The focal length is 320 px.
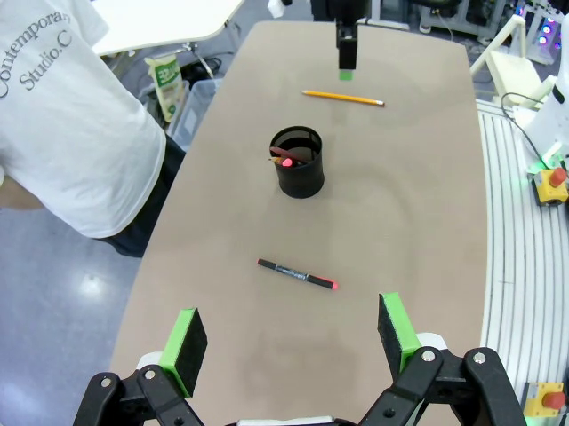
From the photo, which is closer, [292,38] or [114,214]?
[114,214]

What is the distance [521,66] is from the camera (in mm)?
928

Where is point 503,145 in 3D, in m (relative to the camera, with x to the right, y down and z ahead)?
(0.580, -0.196, 0.710)

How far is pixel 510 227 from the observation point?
2.044 feet

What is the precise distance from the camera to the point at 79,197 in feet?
2.030

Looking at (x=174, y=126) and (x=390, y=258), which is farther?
(x=174, y=126)

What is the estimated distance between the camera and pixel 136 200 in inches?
29.20

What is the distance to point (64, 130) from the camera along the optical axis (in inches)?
20.19

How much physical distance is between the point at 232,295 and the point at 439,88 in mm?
624

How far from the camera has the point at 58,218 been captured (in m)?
1.846

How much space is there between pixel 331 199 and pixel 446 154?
0.823 ft

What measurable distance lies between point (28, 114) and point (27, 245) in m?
2.018

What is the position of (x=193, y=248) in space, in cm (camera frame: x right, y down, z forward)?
(-16.5, 5.3, 55.8)

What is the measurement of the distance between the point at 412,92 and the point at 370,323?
0.498m

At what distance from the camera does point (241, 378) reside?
456 mm

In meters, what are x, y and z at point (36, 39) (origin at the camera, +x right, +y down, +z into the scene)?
(-0.441, -0.319, 0.380)

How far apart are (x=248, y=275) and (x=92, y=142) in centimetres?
43.2

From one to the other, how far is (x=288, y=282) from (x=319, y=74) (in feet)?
1.576

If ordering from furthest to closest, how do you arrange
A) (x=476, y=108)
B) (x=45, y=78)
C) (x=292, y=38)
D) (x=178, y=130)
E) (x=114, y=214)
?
(x=178, y=130) > (x=292, y=38) > (x=114, y=214) > (x=476, y=108) > (x=45, y=78)

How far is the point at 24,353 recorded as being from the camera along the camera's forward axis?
1.481m

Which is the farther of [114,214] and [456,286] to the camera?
[114,214]

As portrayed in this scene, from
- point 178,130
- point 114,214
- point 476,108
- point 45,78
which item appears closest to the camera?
point 45,78

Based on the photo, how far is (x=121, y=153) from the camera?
0.659 meters
